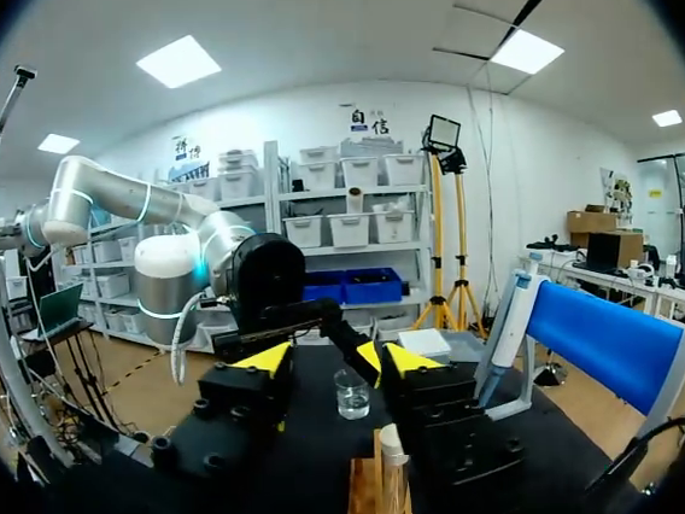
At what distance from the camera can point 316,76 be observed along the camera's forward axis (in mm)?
2058

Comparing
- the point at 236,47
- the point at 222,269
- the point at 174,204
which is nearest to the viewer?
the point at 222,269

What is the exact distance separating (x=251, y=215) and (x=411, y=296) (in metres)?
1.553

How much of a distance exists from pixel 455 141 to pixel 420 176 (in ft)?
1.276

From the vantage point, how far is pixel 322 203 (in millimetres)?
2219

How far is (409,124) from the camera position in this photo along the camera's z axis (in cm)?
220.9

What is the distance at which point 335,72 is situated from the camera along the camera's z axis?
2.019 metres

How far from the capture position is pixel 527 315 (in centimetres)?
23.9

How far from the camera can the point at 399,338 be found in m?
0.601

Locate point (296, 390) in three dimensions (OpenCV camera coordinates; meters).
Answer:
(-0.101, 0.294, 0.500)

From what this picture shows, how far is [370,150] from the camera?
224.5cm

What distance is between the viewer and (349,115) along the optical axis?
2.219m

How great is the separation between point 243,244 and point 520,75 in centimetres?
306.9

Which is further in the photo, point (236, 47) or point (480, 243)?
point (480, 243)

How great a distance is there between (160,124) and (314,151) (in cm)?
227.0

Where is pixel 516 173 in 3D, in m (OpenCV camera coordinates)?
(1.920, -0.915, 2.210)

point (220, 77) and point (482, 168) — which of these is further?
point (482, 168)

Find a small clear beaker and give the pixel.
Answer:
[353,395]
